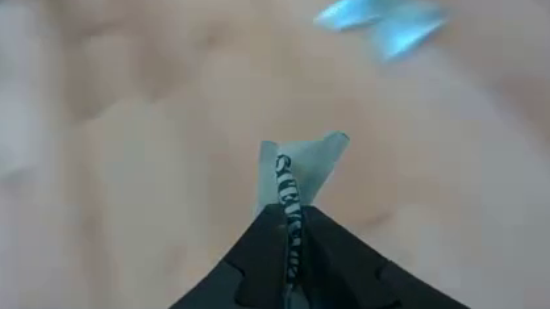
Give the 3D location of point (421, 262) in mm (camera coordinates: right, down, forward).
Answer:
(50, 37, 149)

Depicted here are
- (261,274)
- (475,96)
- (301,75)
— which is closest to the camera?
(261,274)

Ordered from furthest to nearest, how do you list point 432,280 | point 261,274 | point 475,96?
point 475,96
point 432,280
point 261,274

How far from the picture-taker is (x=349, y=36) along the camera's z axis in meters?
0.206

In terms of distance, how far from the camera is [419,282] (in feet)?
0.224

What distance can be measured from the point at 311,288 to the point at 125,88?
7.87 inches

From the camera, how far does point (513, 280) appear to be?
13.7 centimetres

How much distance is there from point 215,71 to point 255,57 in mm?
24

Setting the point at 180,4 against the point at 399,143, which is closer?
the point at 399,143

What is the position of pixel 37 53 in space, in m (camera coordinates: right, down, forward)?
(-0.176, -0.075, 0.305)

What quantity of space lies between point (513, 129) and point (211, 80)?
5.59 inches

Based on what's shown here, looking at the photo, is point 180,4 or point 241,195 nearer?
point 241,195

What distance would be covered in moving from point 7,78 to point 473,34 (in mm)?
309

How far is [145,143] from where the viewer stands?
22.3 cm

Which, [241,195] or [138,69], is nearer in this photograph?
[241,195]

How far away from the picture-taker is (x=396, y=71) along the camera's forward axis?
187mm

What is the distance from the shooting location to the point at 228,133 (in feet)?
0.675

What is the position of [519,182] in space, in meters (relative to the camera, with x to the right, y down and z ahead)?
(0.083, 0.009, 0.150)

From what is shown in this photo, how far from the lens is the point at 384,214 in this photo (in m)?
0.161

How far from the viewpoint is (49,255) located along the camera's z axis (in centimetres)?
21.3

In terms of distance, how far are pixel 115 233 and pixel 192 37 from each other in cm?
12.0

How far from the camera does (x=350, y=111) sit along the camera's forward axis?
0.187m
